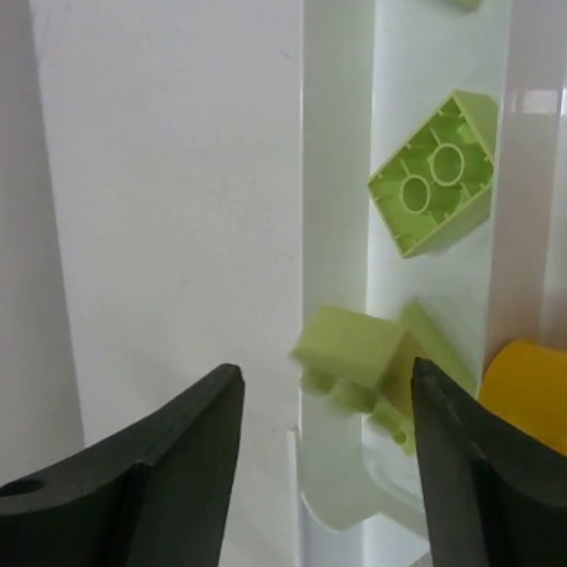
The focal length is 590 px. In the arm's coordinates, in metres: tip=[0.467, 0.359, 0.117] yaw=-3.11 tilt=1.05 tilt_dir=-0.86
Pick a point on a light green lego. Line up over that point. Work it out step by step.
Light green lego: at (430, 194)
Going straight down, the gripper lands at: (501, 332)
Gap right in the picture ≈ -0.010 m
Gap up in the picture ≈ 0.047 m
Picture right, in the arm's axes = (cos(yaw), sin(yaw)) = (cos(-3.11), sin(-3.11)) = (-1.000, -0.032)
Picture up, in the arm's axes = (-sin(yaw), cos(yaw)) = (0.032, -1.000)
Move = gap right * picture right + gap up * picture up = -0.010 * (-1.000, -0.032) + 0.047 * (0.032, -1.000) = (0.012, -0.047) m
New position = tip + move = (0.467, 0.359) + (0.012, -0.047) = (0.479, 0.312) m
Length of the move = sqrt(0.012^2 + (-0.047)^2) = 0.049 m
Lined up to begin with (within 0.02 m)? 0.049 >= 0.02, so no
